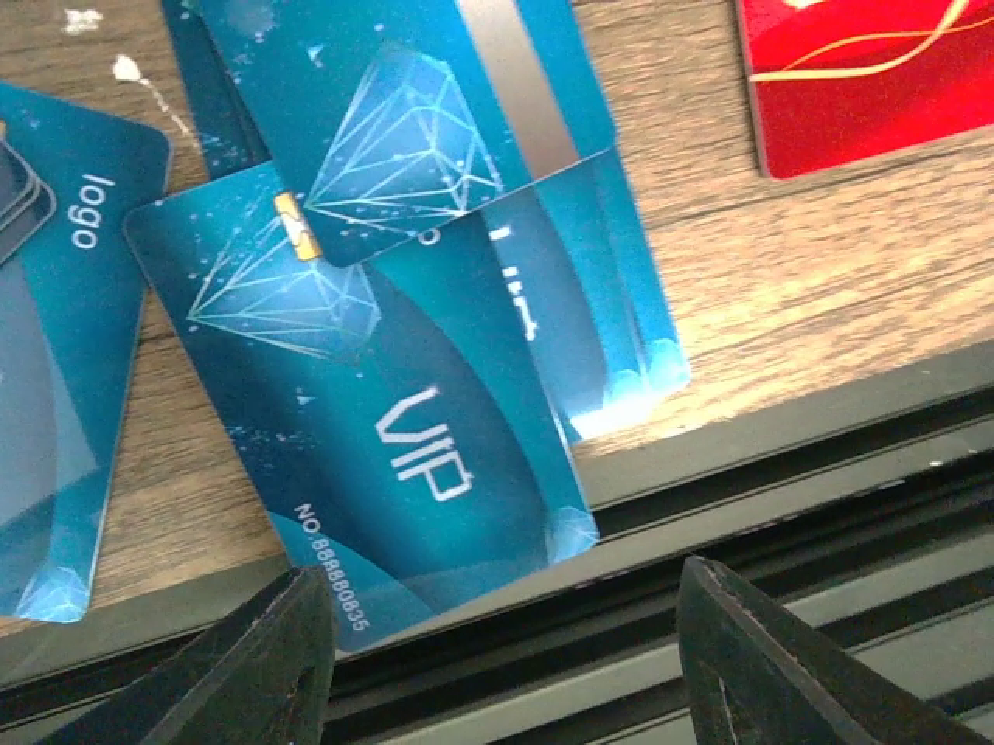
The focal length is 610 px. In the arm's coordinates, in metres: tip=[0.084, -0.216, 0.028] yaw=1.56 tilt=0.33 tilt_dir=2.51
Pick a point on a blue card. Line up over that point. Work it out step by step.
Blue card: at (70, 286)
Spot straight below the gripper: (486, 544)
Error right in the picture ~ -0.066 m
Error up in the picture ~ 0.049 m
Picture right, in the arm's axes = (cos(yaw), sin(yaw)) = (cos(1.56), sin(1.56)) = (0.011, 1.000)
Picture up, in the arm's axes = (-sin(yaw), cos(yaw)) = (-1.000, 0.011)
Move = error right * picture right + error up * picture up = -0.066 * (0.011, 1.000) + 0.049 * (-1.000, 0.011) = (-0.050, -0.065) m
Target = tip + move = (0.084, -0.216) + (-0.050, -0.065) = (0.034, -0.281) m
Distance to move = sqrt((-0.050)**2 + (-0.065)**2) = 0.082 m
Lined up to begin with (within 0.02 m)? 0.082 >= 0.02, so no
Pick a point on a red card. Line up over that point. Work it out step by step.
Red card: at (854, 78)
Spot straight below the gripper: (486, 544)
Error right in the picture ~ 0.071 m
Error up in the picture ~ 0.086 m
Picture right, in the arm's axes = (cos(yaw), sin(yaw)) = (cos(1.56), sin(1.56)) = (0.011, 1.000)
Picture up, in the arm's axes = (-sin(yaw), cos(yaw)) = (-1.000, 0.011)
Move = error right * picture right + error up * picture up = 0.071 * (0.011, 1.000) + 0.086 * (-1.000, 0.011) = (-0.085, 0.072) m
Target = tip + move = (0.084, -0.216) + (-0.085, 0.072) = (-0.001, -0.144) m
Distance to move = sqrt((-0.085)**2 + 0.072**2) = 0.111 m
Lined up to begin with (within 0.02 m)? 0.111 >= 0.02, so no
